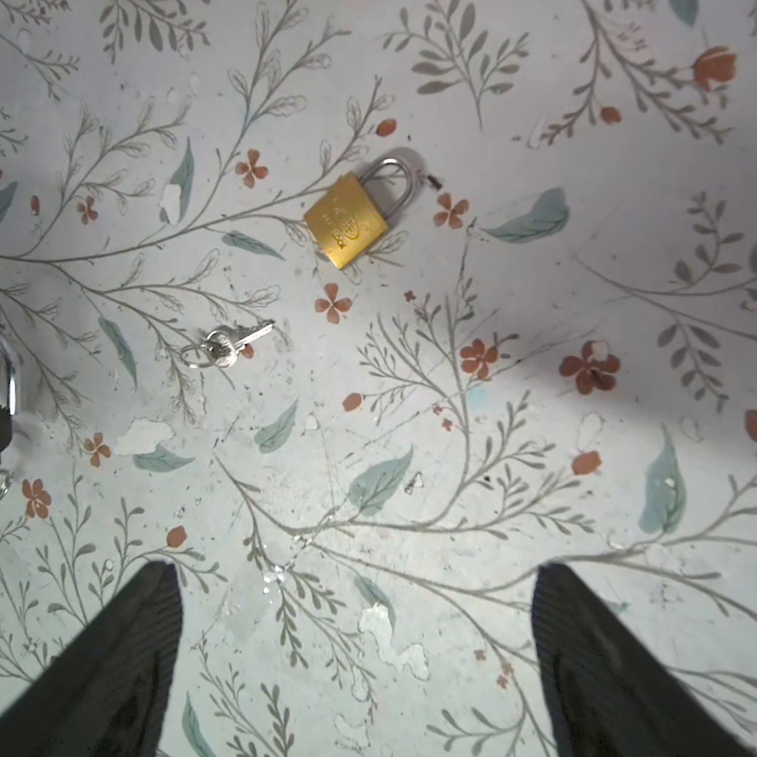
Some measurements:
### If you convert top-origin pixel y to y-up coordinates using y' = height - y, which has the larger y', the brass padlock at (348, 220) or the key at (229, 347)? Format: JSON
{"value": "the brass padlock"}

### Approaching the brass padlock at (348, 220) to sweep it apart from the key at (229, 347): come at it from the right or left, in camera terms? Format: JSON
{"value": "left"}

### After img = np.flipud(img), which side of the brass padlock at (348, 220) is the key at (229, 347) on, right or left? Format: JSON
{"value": "left"}

